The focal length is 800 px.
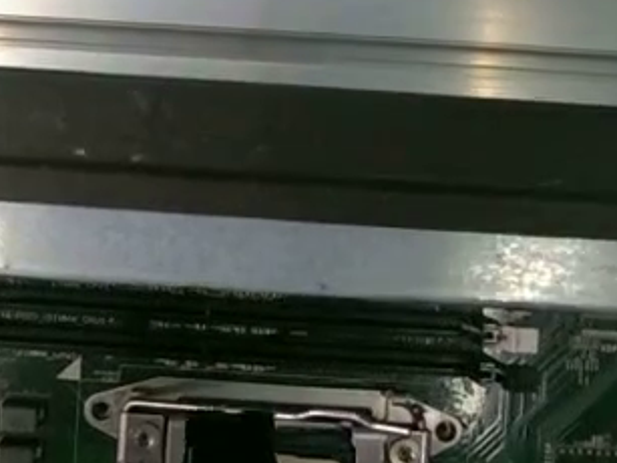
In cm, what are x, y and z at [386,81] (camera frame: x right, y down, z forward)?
(2.4, -4.7, 25.1)

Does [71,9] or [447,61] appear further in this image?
[447,61]

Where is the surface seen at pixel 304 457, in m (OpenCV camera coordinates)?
(-0.002, 0.059, 0.220)

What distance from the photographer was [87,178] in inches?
2.72

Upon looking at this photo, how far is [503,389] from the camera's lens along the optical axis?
9.27 inches

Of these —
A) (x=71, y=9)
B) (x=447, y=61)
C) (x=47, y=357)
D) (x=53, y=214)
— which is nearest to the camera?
(x=53, y=214)

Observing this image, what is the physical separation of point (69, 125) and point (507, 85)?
0.689 feet

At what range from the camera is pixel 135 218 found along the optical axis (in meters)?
0.07

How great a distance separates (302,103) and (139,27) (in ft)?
0.60

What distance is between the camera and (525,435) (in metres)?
0.24

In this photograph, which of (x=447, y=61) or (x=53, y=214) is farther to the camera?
(x=447, y=61)

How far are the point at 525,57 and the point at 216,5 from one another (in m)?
0.10

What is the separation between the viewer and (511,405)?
9.29 inches

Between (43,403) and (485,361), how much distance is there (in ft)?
0.39

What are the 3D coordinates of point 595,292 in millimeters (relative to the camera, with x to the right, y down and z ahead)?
(26, 5, 78)

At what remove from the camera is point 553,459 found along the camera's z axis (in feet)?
0.78

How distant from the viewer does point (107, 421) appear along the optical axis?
21.7 centimetres

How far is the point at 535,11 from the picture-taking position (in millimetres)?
259

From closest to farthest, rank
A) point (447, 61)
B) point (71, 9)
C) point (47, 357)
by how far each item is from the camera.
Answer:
point (47, 357), point (71, 9), point (447, 61)

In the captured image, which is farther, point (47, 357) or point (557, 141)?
point (47, 357)

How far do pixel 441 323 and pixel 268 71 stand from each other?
3.54 inches

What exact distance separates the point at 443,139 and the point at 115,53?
0.19 metres

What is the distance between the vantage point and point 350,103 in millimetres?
72
